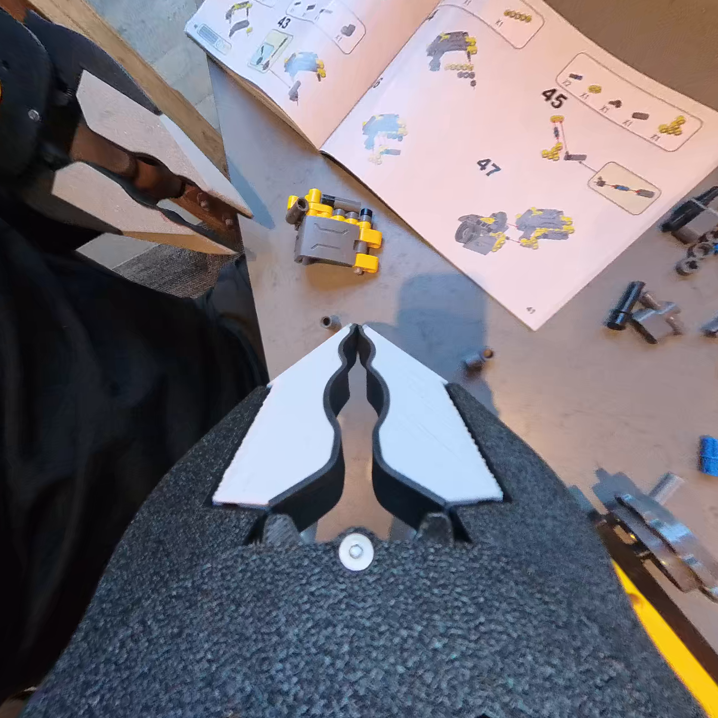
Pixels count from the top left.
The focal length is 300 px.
1. distance from camera to the spot at pixel (698, 563), in centimetres? Just the number.
10.2
2. what depth is the spot at pixel (359, 293) at
(in centimetres) Just the number.
19.1
3. which of the spot at pixel (145, 566) and the spot at pixel (665, 159) does the camera see from farther away
spot at pixel (665, 159)
4. Compare the depth of the spot at pixel (364, 521) and the spot at pixel (600, 288). Which is farther?
spot at pixel (364, 521)
5. how far between the spot at pixel (145, 566) and the spot at pixel (665, 159)
(in centimetres) Just the number.
24.7
6. The spot at pixel (545, 163) — depth, in centimetres? Just the number.
16.2
